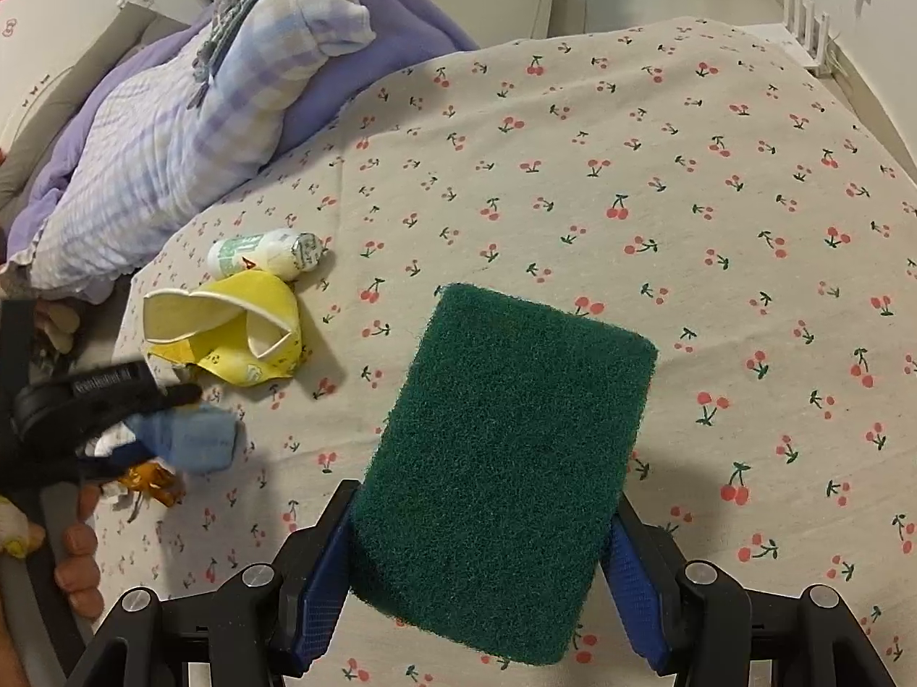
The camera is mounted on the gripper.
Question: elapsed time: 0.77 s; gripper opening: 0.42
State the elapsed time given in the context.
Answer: The elapsed time is 0.77 s.

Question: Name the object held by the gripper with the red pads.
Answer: The pads are blue; it's a green scouring pad.

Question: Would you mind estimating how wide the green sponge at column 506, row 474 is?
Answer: 5.6 cm

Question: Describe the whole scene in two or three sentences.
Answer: A black gripper with blue pads holds a dark green scouring pad above a cream sheet printed with red cherries. To the left lie a small white bottle, a crumpled yellow item with a pale edge and some other small things, with a hand holding a second dark gripper nearby. Checked and purple bedding is bunched up at the upper left.

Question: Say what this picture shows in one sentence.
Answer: It shows a gripper holding a green scouring pad over a cherry-patterned sheet with a few small items scattered on it.

